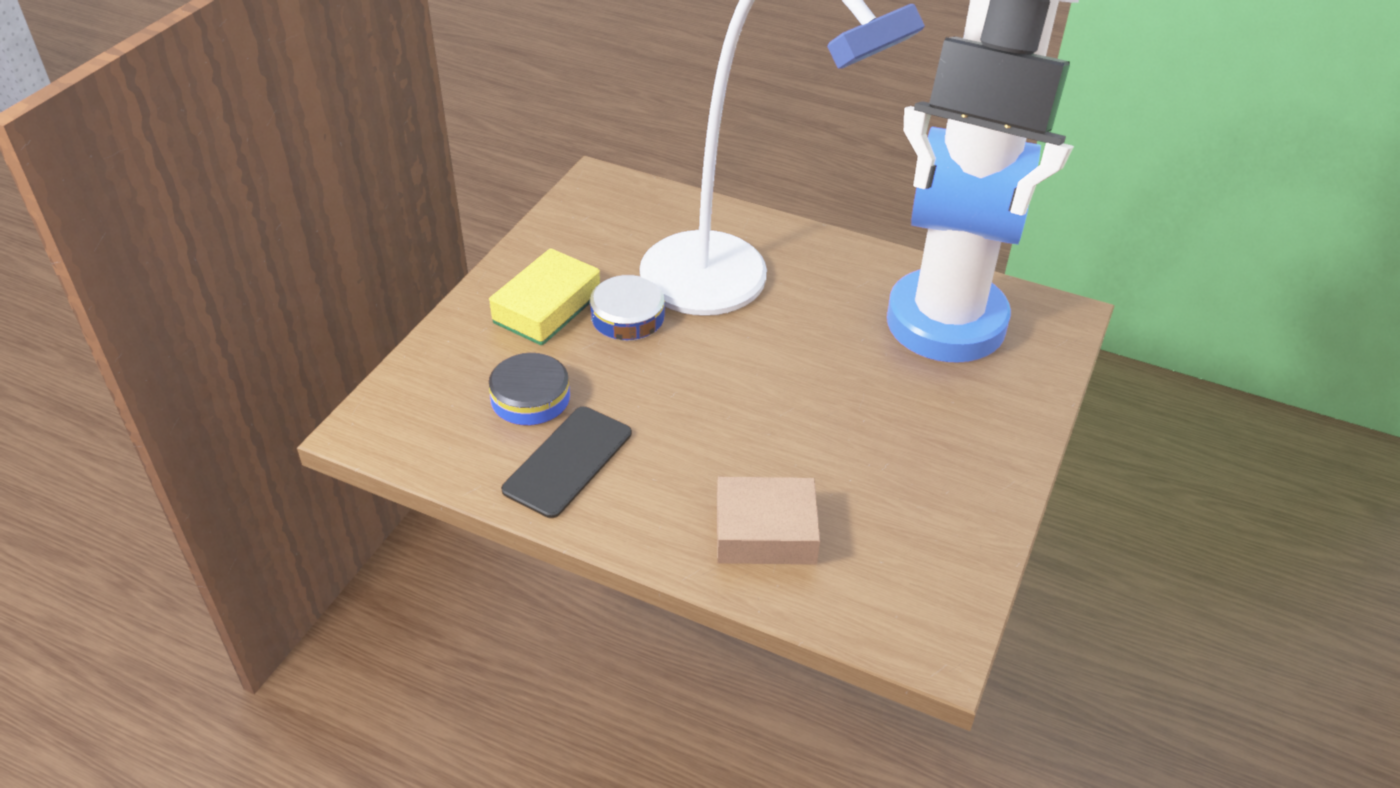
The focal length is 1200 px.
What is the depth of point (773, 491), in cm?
117.0
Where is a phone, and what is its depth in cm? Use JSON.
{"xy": [566, 462], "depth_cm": 123.2}
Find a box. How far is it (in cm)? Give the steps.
Pixel: (767, 520)
Edge pixels: (717, 521), (817, 521)
Span in the image = 817 - 717 = 100 px
Physical span ≈ 9.5 cm
Depth = focal length · physical span / span in the image = 1200 · 9.5 / 100 = 114.0 cm
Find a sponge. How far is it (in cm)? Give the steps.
Pixel: (544, 297)
Edge pixels: (508, 329), (582, 262)
Span in the image = √((582 - 508)² + (329 - 262)²) = 100 px
Physical span ≈ 12.1 cm
Depth = focal length · physical span / span in the image = 1200 · 12.1 / 100 = 145.2 cm
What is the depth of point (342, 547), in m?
1.844
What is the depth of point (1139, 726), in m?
1.735
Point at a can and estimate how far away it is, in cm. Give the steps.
Pixel: (529, 388)
Edge pixels: (489, 389), (568, 389)
Span in the image = 568 - 489 = 79 px
Physical span ≈ 8.3 cm
Depth = focal length · physical span / span in the image = 1200 · 8.3 / 79 = 126.1 cm
